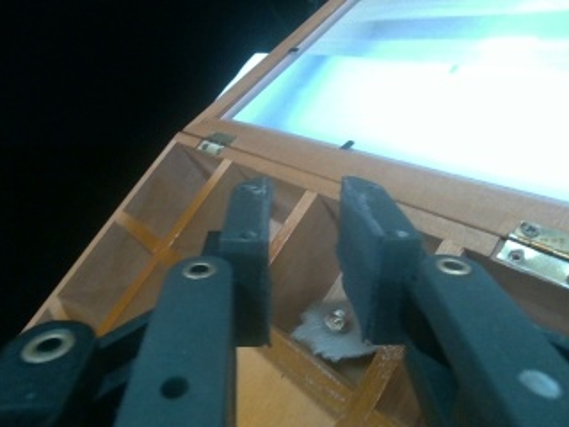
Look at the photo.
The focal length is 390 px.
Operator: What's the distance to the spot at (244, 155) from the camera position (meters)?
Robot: The camera is 0.207 meters from the spot at (244, 155).
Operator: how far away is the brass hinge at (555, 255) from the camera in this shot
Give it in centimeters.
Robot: Roughly 11.0 centimeters.
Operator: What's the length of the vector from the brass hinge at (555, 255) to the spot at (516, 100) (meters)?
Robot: About 0.124 meters apart.
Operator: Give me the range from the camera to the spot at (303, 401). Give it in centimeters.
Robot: The camera is 17.2 centimeters from the spot at (303, 401).
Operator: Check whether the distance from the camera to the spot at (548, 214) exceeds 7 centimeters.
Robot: yes
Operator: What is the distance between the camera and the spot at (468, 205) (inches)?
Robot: Roughly 5.2 inches from the viewpoint.
